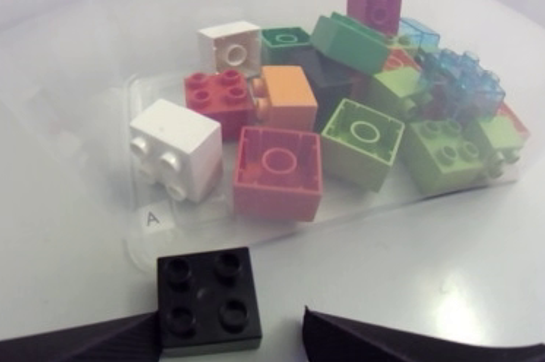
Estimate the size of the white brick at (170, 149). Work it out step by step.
Physical size ≈ 3.9 cm
Edges: (130, 132), (219, 170)
Apparent size = √((219 − 130)² + (170 − 132)²) = 97 px
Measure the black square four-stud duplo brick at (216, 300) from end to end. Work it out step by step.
Physical size ≈ 3.1 cm
Edges: (159, 306), (256, 297)
Apparent size = √((256 − 159)² + (306 − 297)²) = 97 px
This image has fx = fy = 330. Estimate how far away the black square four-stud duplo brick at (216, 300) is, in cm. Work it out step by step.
Distance from the camera = focal length × physical size / apparent size = 330 × 3.1 / 97 = 10.5 cm
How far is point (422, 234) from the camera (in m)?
0.13
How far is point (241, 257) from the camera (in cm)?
10.9
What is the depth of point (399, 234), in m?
0.13
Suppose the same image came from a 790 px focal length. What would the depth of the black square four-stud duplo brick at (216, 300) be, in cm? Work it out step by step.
Distance from the camera = focal length × physical size / apparent size = 790 × 3.1 / 97 = 25.2 cm
